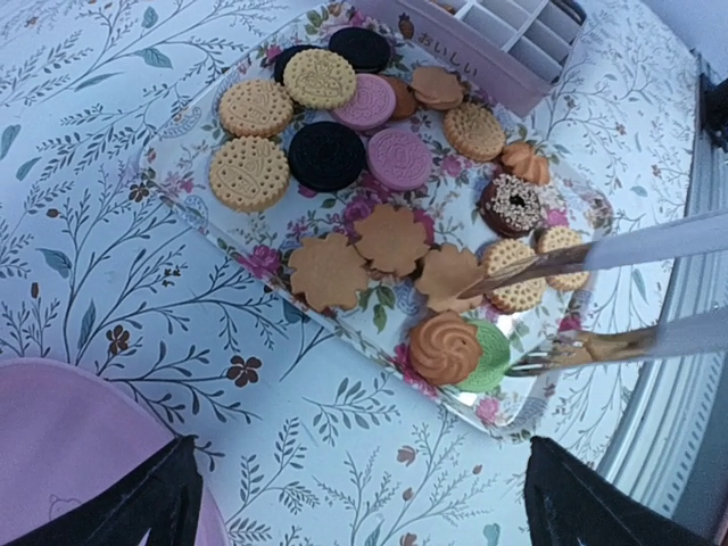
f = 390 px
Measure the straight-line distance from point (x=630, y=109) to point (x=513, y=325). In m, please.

0.323 m.

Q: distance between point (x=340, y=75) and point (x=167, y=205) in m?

0.137 m.

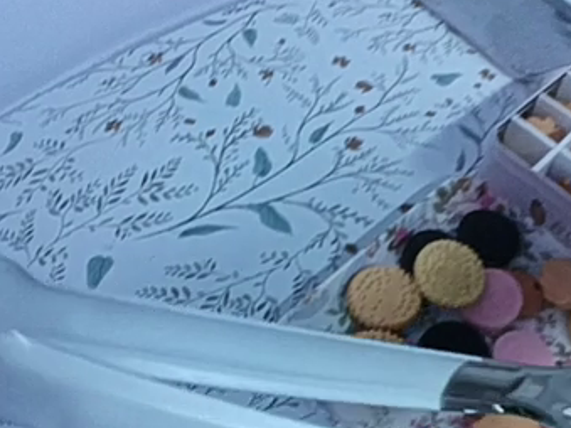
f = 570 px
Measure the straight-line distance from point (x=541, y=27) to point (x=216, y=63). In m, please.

0.359 m.

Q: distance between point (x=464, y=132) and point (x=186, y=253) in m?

0.252 m.

